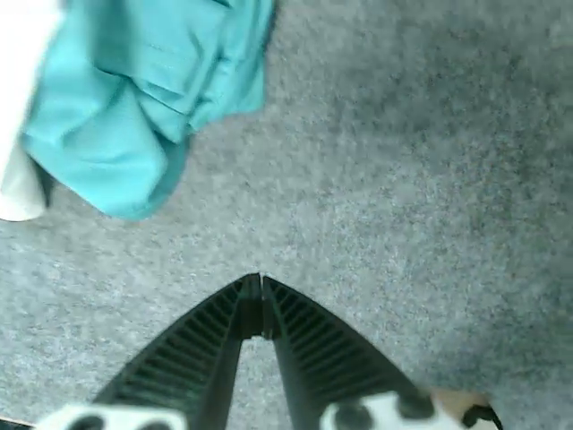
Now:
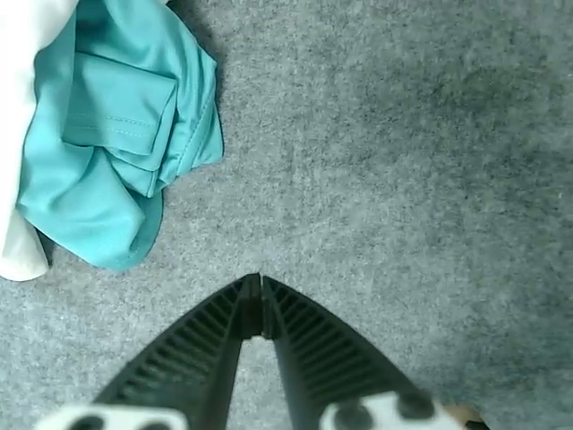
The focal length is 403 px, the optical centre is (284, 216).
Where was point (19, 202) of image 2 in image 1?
[25, 130]
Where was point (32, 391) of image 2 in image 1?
[17, 340]
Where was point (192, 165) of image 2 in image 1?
[227, 111]
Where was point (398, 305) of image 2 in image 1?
[428, 287]
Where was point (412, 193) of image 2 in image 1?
[464, 173]
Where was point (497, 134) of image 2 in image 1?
[566, 119]
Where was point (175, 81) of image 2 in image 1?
[227, 10]
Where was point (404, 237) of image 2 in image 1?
[447, 218]
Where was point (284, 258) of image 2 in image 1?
[314, 226]
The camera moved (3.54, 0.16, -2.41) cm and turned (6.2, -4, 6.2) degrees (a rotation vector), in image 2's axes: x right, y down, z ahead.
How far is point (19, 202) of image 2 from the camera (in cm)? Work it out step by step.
Match in image 1: (25, 130)
Lens distortion: small
Corrected for the turn = (25, 130) rotated by (-6.2, 4, -6.2) degrees = (61, 203)
Shift in x = 61 - 19 = 42 px
Pixels from centre = 61 - 284 = -223 px
Depth = (focal length * move right - pixels from centre * move ahead) / shift = (403 * 3.54 - (-223) * (-2.41)) / 42 = (1426.62 - 537.43) / 42 = 889.19 / 42 = 21.2 cm
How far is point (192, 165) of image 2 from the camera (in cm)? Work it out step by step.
Match in image 1: (227, 111)
Lens distortion: small
Corrected for the turn = (227, 111) rotated by (-6.2, 4, -6.2) degrees = (248, 162)
Shift in x = 248 - 192 = 56 px
Pixels from centre = 248 - 284 = -36 px
Depth = (focal length * move right - pixels from centre * move ahead) / shift = (403 * 3.54 - (-36) * (-2.41)) / 56 = (1426.62 - 86.76) / 56 = 1339.86 / 56 = 23.9 cm
